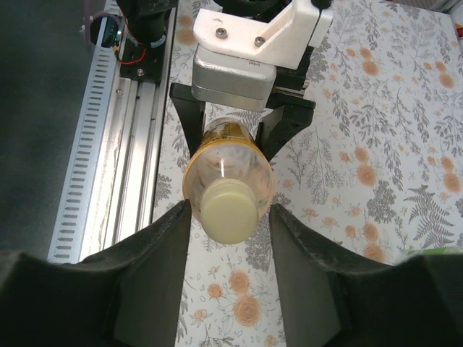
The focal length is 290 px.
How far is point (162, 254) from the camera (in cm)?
9.0
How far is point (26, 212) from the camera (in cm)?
39.6
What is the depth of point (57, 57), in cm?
48.3
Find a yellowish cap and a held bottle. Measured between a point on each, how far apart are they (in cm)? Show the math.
Yellowish cap: pixel (230, 210), depth ≈ 14.2 cm
Held bottle: pixel (228, 168), depth ≈ 16.6 cm
Difference in the image plane ≈ 2.2 cm
Depth difference = 16.6 − 14.2 = 2.4 cm
Distance = √(difference in the image plane² + depth difference²) = √(2.2² + 2.4²) = 3.3 cm
